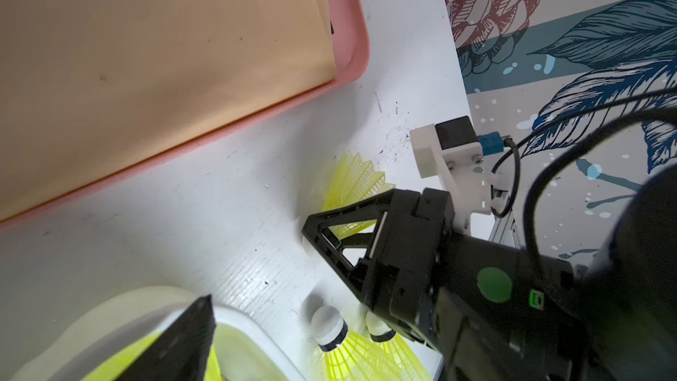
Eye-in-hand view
camera view, up or down, to get the fingers pointed at the pink tray seen at (350, 41)
Format: JSON Answer: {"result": "up"}
am i left of the pink tray seen at (350, 41)
Format: JSON Answer: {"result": true}
how far forward along the gripper's axis is the pink tray seen at (350, 41) relative to the finger tips
Report lengths in meters. Round it. Format: JSON Answer: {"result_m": 0.21}
